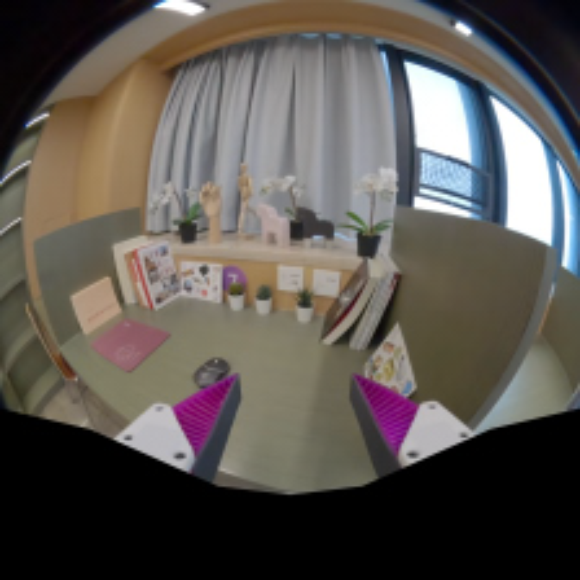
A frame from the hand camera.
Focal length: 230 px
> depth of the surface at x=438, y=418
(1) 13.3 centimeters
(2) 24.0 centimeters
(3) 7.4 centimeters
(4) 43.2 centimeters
3
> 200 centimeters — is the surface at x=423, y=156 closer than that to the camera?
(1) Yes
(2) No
1
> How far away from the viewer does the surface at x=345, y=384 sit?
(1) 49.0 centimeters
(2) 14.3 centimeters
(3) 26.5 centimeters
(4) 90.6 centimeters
1
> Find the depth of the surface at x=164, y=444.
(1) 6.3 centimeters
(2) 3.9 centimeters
1
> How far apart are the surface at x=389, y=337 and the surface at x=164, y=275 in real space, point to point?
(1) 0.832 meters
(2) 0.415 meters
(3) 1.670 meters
1
